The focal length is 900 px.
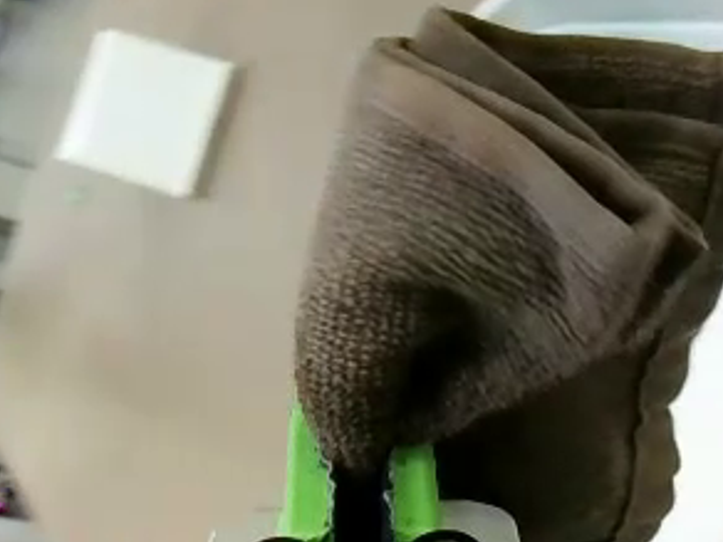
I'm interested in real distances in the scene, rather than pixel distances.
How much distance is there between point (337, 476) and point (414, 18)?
425mm

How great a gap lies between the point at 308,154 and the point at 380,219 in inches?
17.74

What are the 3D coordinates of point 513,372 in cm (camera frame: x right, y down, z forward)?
(2.1, 1.4, 12.1)

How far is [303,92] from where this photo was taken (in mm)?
588

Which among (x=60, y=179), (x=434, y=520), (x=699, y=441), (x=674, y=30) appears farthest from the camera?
(x=60, y=179)

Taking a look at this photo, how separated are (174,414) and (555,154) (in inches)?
21.38

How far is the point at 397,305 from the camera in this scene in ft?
0.39

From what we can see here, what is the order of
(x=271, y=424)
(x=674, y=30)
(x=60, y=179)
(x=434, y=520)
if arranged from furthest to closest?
(x=60, y=179) → (x=271, y=424) → (x=674, y=30) → (x=434, y=520)

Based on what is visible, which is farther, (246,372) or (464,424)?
(246,372)

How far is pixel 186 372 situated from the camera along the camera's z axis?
62.5 centimetres

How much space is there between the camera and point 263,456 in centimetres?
52.3

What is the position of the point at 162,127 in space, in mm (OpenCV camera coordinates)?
(-150, -107, 665)

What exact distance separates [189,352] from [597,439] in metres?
0.51

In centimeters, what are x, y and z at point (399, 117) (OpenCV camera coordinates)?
(0.5, -2.0, 11.9)

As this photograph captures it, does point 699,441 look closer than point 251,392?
Yes

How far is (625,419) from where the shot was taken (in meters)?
0.14

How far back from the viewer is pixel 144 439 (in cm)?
65.4

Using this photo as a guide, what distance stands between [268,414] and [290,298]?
0.07 metres

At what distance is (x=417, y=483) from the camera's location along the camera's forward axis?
118 mm

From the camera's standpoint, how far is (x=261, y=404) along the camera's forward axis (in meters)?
0.54

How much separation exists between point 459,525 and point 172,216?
2.022 feet

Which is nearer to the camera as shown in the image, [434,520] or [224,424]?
[434,520]

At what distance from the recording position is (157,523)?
607mm
